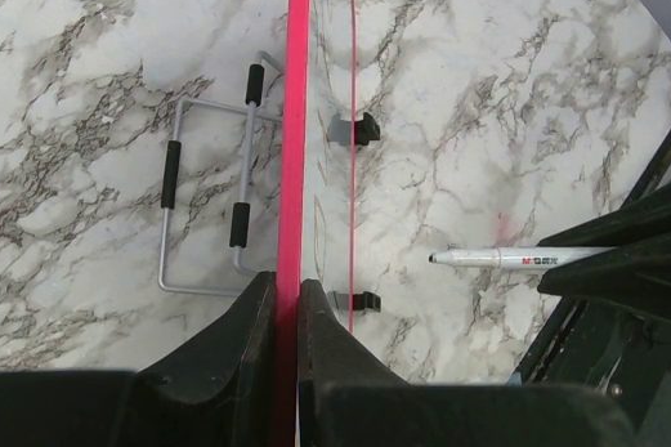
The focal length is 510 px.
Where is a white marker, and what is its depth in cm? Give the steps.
Position in the image: (510, 258)
Opposite edges: (429, 258), (578, 258)
Size in pixels = 578 - 429 = 149 px
Physical size ≈ 6.3 cm
Depth = focal length · physical size / size in pixels = 510 · 6.3 / 149 = 21.6 cm
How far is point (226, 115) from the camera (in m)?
0.415
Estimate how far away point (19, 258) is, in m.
0.340
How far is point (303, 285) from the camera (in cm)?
13.4
